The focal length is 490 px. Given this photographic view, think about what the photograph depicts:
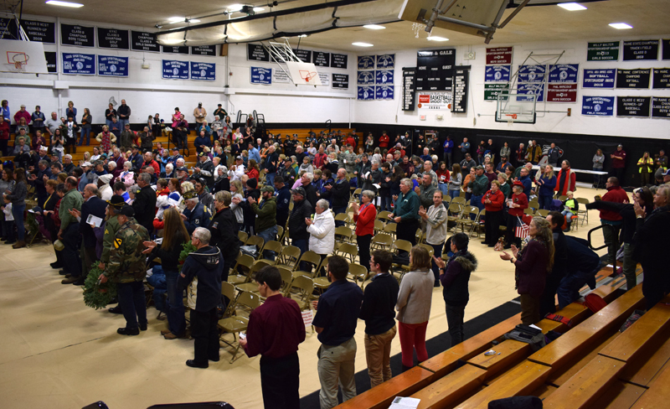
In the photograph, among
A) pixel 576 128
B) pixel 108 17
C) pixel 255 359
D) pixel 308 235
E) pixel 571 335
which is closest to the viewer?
pixel 571 335

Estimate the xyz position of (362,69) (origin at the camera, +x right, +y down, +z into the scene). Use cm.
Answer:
(143, -713, 2591)

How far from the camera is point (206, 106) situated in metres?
20.3

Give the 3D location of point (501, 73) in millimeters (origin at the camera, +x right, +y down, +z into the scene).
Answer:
(6979, -5503, 20641)

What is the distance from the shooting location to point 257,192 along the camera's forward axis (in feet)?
26.3

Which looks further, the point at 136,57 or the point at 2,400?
the point at 136,57

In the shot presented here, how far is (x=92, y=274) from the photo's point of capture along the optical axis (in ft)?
19.0

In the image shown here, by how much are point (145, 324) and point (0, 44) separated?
28.6 ft

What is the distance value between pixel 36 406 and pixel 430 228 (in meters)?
5.25

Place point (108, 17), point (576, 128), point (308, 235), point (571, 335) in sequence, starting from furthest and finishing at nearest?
point (576, 128), point (108, 17), point (308, 235), point (571, 335)

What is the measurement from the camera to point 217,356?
532 centimetres

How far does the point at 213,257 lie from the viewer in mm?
4902

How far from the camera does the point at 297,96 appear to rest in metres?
23.6

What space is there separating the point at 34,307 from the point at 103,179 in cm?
301

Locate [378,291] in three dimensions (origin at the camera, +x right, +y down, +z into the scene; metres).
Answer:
(0.36, 0.72, 4.08)

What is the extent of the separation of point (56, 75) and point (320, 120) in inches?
475

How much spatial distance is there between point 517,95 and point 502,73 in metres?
1.20

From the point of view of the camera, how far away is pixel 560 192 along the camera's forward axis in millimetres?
11844

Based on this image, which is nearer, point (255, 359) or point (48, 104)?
point (255, 359)

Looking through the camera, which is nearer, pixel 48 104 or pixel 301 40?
pixel 48 104

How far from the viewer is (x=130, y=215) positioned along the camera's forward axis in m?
5.69

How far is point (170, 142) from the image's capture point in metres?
18.7

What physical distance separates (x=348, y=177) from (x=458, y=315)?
318 inches
